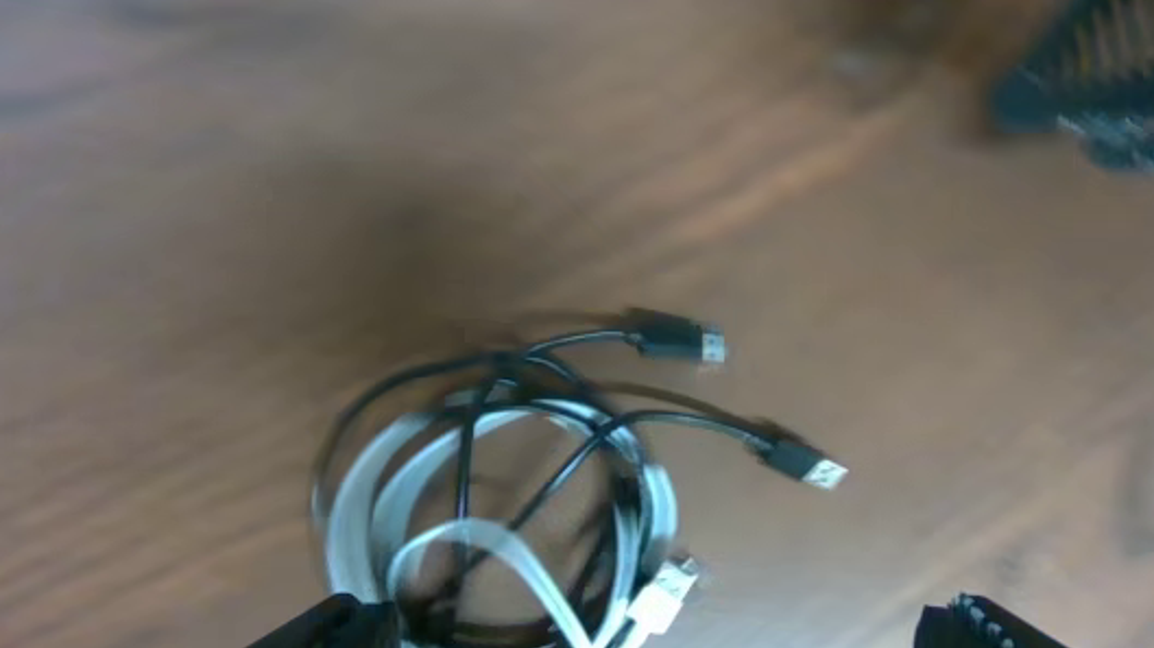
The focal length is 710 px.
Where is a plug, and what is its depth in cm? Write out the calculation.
Location: (670, 334)
Edges: (632, 331), (723, 341)
Apparent size = sqrt((723 - 632)**2 + (341 - 331)**2) = 92 px
True size ~ 4.0 cm
Depth = focal length * true size / apparent size = 710 * 4.0 / 92 = 30.9 cm
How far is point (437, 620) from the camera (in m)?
0.278
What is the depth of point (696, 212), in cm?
32.3
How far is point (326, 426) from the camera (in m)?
0.288
